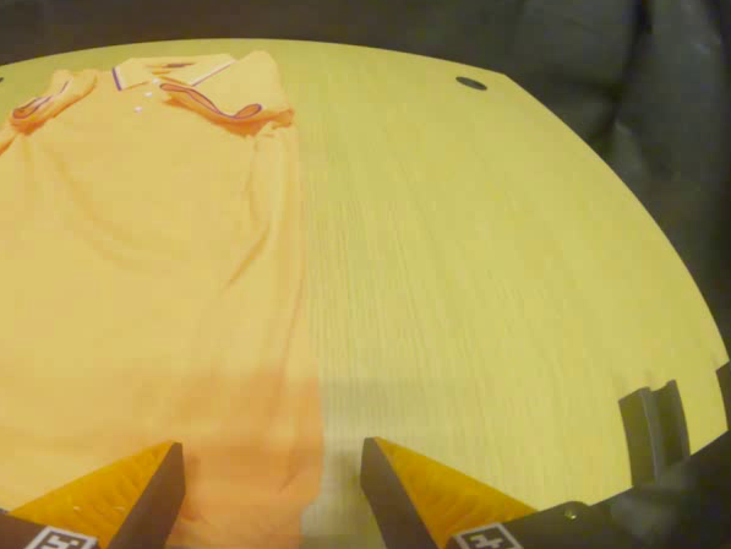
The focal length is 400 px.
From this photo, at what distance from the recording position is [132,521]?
7.1 cm

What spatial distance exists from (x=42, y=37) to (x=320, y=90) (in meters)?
0.60

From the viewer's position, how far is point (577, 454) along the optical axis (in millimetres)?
189

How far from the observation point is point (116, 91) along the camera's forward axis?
34.2 cm

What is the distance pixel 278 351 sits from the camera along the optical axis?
0.19 meters

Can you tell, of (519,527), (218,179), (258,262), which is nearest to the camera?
(519,527)

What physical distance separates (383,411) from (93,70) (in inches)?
22.18

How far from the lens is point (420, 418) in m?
0.18

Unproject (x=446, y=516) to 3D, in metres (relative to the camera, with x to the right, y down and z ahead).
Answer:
(0.028, 0.076, 0.090)

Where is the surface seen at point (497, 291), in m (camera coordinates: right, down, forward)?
(0.091, 0.012, 0.258)

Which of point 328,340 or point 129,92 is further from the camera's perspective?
point 129,92

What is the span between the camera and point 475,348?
8.73 inches

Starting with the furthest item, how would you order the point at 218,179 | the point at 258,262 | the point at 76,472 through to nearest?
the point at 218,179 > the point at 258,262 > the point at 76,472

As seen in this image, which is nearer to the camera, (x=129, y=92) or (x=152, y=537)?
(x=152, y=537)

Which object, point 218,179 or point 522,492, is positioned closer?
point 522,492

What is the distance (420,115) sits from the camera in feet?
1.38

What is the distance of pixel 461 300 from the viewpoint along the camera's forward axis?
9.59 inches

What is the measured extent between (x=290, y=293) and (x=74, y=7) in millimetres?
760

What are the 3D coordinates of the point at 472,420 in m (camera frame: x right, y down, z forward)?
(0.060, 0.086, 0.190)

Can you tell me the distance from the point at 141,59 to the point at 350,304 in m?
0.51

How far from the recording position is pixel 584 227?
0.34 meters

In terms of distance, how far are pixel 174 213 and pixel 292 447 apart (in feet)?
0.59

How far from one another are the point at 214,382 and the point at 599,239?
0.36 meters
